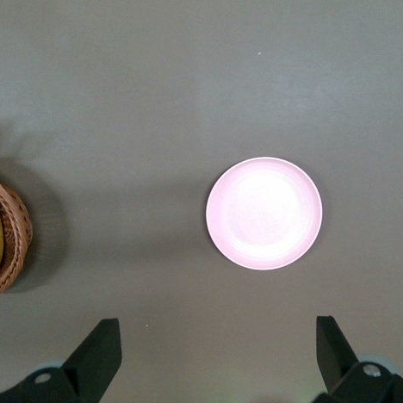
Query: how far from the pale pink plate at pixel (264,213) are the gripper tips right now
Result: Roughly 42.4 centimetres.
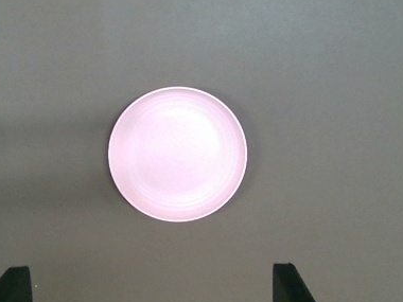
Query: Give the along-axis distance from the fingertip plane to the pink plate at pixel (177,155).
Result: Roughly 43.4 centimetres.
